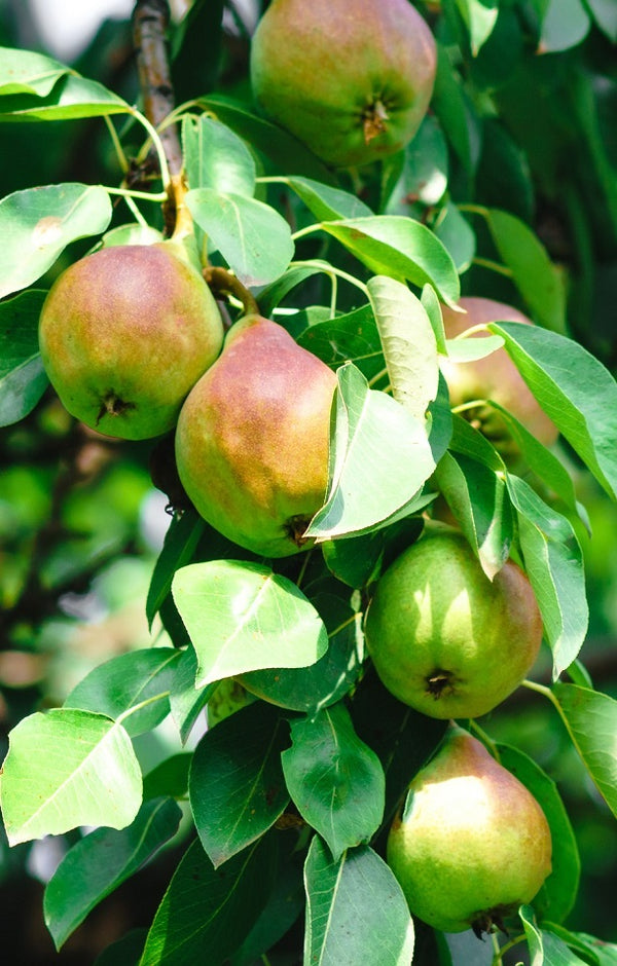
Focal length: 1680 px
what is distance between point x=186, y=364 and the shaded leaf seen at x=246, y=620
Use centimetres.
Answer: Around 11.1 centimetres, point to point.
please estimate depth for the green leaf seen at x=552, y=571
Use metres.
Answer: About 0.648 metres from the camera.
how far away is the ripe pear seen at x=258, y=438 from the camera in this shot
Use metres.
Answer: It's roughly 0.612 metres from the lens.
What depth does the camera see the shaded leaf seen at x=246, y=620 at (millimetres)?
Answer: The shaded leaf seen at x=246, y=620 sits about 596 millimetres away.
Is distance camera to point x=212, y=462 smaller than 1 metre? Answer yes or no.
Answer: yes
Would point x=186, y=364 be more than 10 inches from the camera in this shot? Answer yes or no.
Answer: yes
